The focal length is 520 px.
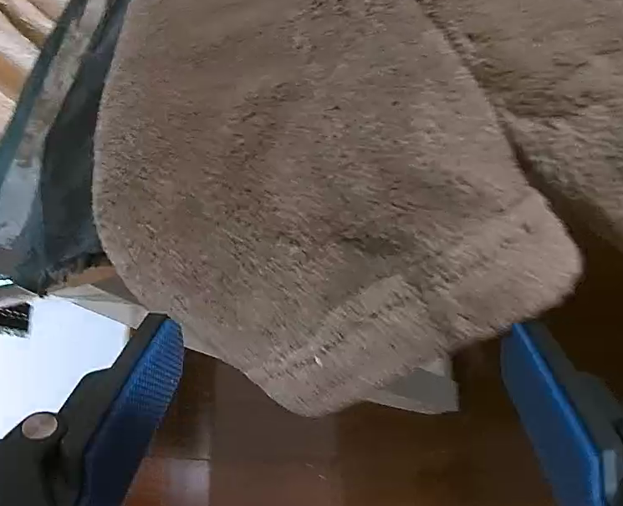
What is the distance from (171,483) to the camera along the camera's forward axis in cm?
113.4

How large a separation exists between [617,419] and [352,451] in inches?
36.25

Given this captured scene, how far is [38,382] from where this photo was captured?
100.1cm

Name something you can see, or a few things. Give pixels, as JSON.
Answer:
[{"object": "sleeve", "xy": [352, 200]}]

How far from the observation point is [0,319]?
258 mm

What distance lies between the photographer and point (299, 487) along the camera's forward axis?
956 millimetres

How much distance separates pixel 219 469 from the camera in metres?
1.08

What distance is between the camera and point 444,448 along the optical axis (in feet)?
2.73

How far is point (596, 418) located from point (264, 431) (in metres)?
1.05

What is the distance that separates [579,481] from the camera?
2.68 inches

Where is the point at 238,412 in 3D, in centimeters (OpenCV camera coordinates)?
(-16.3, 35.6, 110.6)

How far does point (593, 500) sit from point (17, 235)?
0.892ft

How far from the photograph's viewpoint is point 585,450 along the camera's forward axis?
0.07 metres

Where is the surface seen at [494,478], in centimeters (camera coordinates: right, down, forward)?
(29.3, 38.3, 76.2)

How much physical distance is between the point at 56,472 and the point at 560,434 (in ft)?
0.27
